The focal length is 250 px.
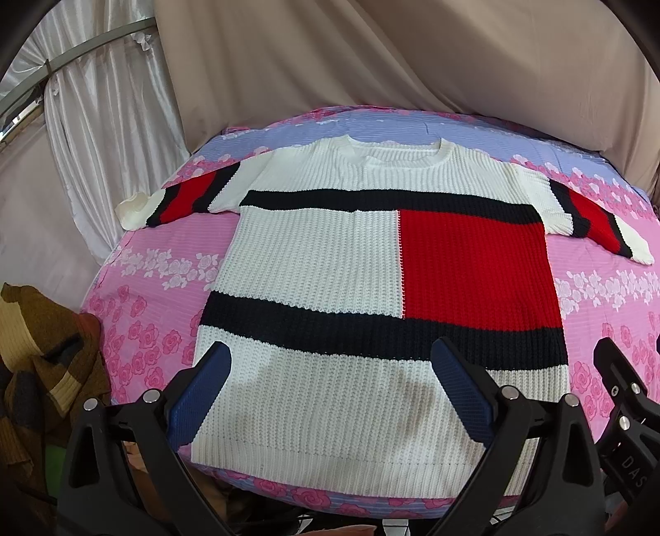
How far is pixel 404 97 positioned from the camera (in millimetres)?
548

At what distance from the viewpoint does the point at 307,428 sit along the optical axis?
0.191 m

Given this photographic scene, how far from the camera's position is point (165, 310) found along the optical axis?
0.977 ft

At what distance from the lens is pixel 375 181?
14.60 inches

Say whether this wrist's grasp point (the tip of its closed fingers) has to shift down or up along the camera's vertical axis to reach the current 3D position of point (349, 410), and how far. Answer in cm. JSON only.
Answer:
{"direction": "down", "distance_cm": 9.2}

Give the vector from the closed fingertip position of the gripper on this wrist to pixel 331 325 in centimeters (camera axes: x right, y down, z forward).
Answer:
(0.3, 2.4, 11.6)

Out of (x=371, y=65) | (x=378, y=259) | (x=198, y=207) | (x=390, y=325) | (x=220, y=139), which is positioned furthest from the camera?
(x=220, y=139)

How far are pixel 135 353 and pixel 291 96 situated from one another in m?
0.703

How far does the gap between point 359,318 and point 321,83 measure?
2.063 feet

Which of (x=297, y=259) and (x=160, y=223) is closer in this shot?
(x=297, y=259)

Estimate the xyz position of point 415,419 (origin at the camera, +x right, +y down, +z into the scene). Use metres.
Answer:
(0.076, 0.134, 0.182)

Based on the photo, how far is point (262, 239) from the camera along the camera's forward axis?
1.051ft

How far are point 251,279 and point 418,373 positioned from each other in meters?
0.208

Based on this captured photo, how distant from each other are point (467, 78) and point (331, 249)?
1.835 ft

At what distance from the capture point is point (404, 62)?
446 mm

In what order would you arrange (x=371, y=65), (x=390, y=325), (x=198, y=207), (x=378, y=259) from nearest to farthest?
(x=390, y=325) < (x=378, y=259) < (x=198, y=207) < (x=371, y=65)

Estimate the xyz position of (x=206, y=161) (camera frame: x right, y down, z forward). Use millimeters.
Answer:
(-306, -263, 539)

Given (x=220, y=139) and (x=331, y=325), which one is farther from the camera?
(x=220, y=139)

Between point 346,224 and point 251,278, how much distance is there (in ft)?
0.450

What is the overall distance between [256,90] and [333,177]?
0.440 m

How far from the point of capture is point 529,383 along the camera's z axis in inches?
6.81

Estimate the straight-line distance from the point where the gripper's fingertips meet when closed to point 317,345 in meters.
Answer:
0.114

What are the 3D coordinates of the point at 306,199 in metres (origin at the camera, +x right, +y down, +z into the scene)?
(-0.033, -0.098, 0.359)

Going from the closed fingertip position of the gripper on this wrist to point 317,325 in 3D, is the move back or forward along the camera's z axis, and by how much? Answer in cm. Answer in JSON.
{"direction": "forward", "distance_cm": 11.8}

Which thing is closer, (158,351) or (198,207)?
(158,351)

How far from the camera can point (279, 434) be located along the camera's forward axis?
0.190 m

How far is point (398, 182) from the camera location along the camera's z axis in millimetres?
364
